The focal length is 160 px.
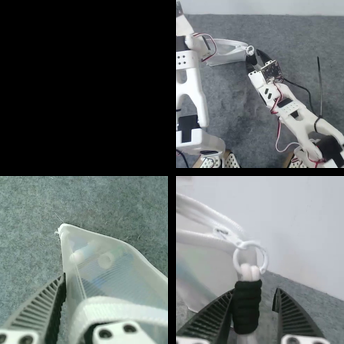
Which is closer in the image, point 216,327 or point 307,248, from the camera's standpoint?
point 216,327

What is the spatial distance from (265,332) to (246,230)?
25.4cm

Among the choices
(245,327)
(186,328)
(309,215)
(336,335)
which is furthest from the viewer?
(309,215)

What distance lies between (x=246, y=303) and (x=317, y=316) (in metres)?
0.223

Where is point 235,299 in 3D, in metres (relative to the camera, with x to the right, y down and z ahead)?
(-0.017, 0.027, 0.109)

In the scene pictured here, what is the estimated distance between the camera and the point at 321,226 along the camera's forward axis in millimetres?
319

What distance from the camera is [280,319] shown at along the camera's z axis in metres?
0.092

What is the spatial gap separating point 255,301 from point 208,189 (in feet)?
1.328

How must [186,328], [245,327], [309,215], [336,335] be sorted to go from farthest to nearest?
[309,215] > [336,335] > [245,327] > [186,328]

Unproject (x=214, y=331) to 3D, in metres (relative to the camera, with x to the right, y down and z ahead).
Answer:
(-0.024, 0.037, 0.081)

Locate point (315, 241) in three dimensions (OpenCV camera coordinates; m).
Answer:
(0.115, -0.038, 0.336)

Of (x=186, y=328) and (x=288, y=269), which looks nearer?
(x=186, y=328)

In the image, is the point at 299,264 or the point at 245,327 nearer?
the point at 245,327

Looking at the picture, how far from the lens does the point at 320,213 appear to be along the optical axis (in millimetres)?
311

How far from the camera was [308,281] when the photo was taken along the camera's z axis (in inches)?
14.72

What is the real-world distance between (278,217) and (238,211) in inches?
4.37

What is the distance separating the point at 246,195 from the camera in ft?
1.228

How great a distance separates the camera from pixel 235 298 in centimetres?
10.9

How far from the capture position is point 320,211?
310 millimetres

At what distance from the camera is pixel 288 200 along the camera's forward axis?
331 mm

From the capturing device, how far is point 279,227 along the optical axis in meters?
0.362

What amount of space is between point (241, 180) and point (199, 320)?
0.357 m
